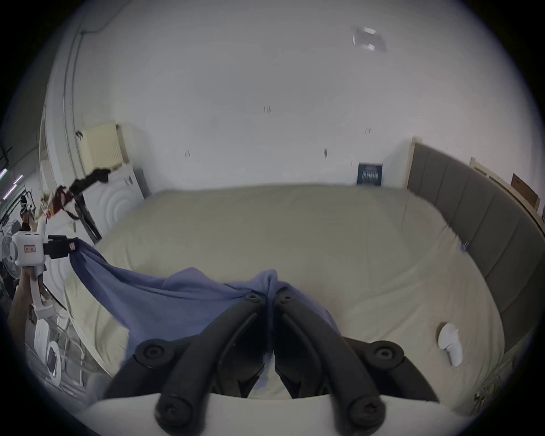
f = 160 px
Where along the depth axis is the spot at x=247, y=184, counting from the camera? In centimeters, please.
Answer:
110.1 cm
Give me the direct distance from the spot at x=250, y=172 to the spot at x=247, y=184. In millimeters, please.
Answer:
96 mm
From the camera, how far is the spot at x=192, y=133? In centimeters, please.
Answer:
94.6 cm
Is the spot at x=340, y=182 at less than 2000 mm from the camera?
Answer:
yep
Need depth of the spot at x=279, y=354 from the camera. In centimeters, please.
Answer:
8.0 cm
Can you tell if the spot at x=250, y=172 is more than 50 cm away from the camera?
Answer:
yep
